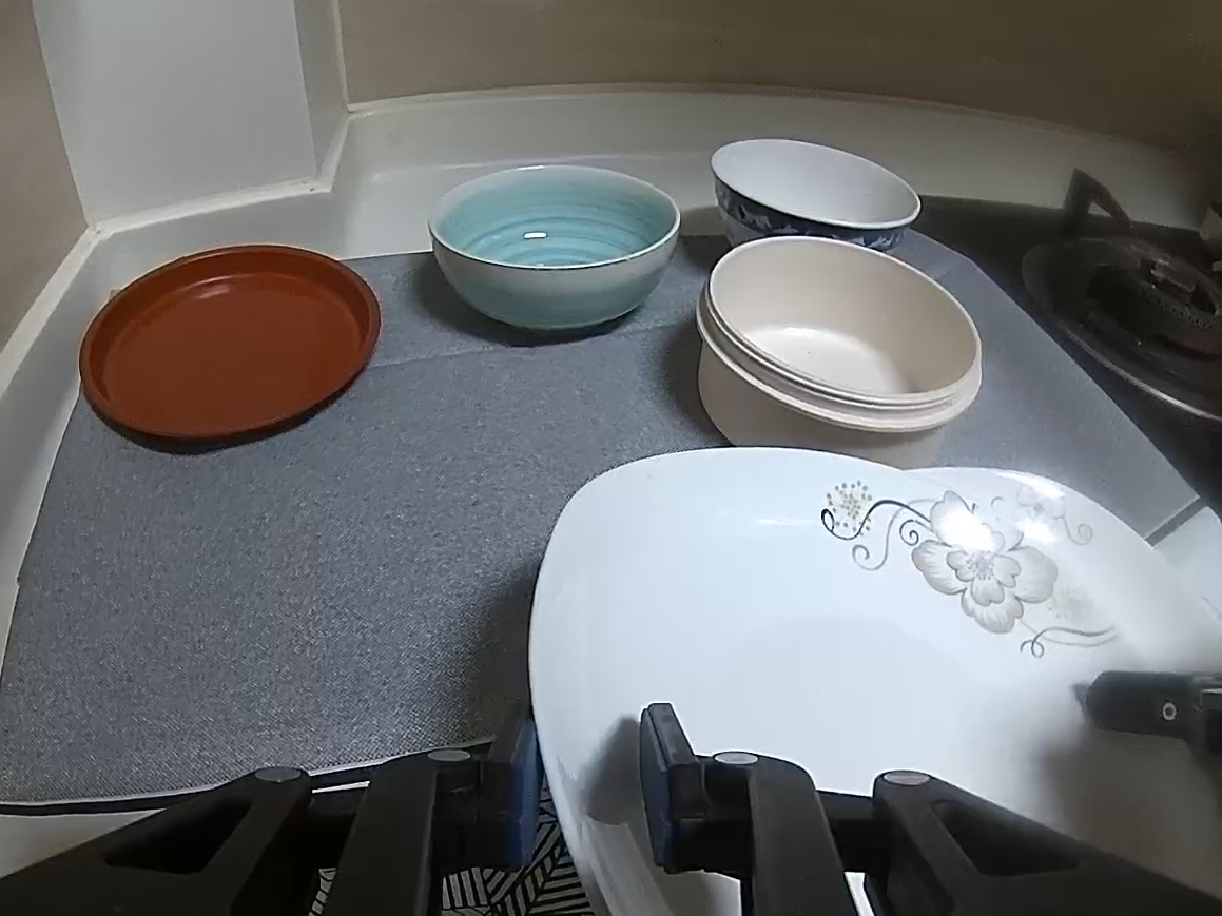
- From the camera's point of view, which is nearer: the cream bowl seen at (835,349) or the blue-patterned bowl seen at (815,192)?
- The cream bowl
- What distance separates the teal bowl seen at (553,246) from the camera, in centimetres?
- About 39.4 centimetres
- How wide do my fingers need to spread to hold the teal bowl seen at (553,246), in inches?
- About 4.1 inches
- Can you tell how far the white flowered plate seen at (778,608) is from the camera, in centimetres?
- About 21.0 centimetres
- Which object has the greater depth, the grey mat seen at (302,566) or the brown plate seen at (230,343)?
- The brown plate
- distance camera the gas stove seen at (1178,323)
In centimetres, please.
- About 36.4 centimetres
